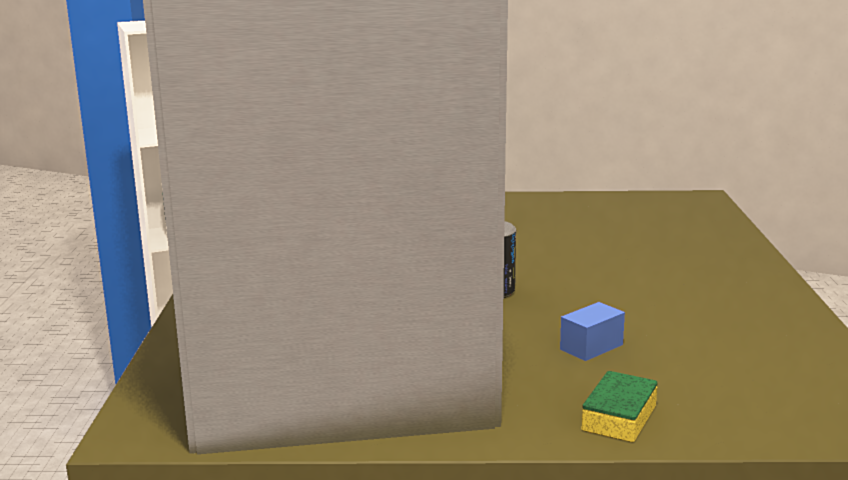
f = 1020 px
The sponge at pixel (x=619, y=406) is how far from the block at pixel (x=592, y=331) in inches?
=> 7.8
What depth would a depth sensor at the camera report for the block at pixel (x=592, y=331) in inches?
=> 54.9
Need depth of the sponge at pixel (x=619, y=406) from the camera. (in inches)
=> 47.6
